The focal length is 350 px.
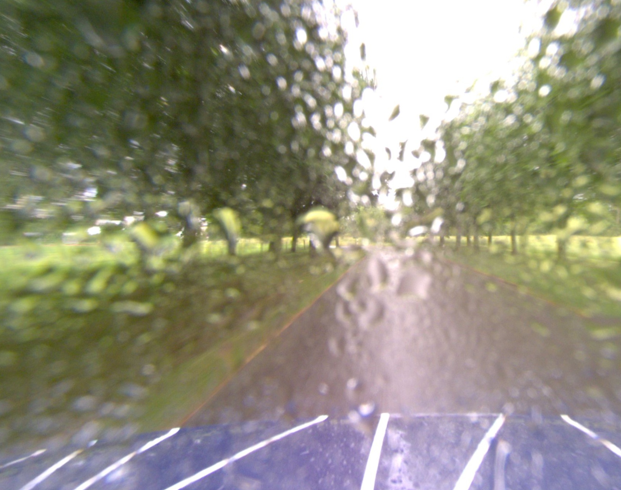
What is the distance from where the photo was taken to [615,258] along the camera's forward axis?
74.0ft

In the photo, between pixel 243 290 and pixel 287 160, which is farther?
pixel 287 160

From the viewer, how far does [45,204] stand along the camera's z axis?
15.4 m

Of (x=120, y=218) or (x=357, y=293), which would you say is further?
(x=120, y=218)

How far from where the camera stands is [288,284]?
15.1m

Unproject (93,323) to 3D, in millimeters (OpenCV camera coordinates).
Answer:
(-4484, 1678, 8859)

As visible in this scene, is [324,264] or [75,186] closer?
[75,186]

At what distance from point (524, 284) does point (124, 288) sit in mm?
14399

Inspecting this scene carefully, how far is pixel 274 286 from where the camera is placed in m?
14.0

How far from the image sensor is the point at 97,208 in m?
19.3

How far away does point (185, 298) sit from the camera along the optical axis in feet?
36.7

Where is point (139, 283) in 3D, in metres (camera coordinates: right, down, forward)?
(-6.55, 1.56, 16.10)

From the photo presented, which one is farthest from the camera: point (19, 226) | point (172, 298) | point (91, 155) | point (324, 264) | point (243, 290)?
point (324, 264)

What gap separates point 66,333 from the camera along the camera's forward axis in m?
7.99

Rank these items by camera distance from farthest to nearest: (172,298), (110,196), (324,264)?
(324,264), (110,196), (172,298)

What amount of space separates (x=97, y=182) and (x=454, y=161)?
22.2m

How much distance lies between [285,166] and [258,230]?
2089 cm

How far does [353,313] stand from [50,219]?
13295mm

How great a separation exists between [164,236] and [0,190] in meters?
18.5

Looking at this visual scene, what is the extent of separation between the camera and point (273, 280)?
15287 millimetres

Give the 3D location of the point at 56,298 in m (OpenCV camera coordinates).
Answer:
(-7.76, 1.69, 13.30)

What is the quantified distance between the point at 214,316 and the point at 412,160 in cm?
2385

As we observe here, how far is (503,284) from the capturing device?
11022 mm
